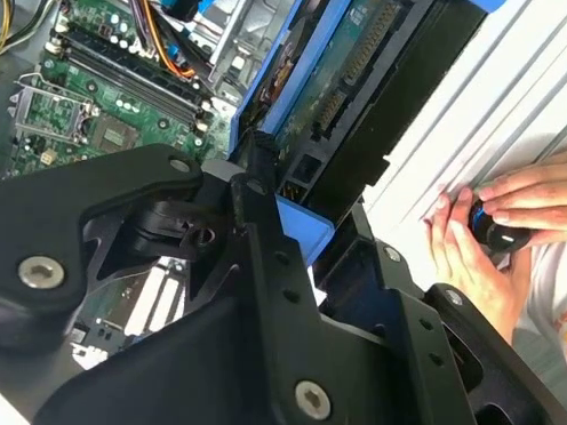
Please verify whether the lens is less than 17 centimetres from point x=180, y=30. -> No.
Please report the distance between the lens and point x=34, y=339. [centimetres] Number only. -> 6.3
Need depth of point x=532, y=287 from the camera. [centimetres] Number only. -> 69.3
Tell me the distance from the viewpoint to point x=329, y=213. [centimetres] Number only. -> 13.0
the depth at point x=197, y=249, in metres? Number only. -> 0.112
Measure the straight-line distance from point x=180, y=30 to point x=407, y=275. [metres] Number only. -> 0.313
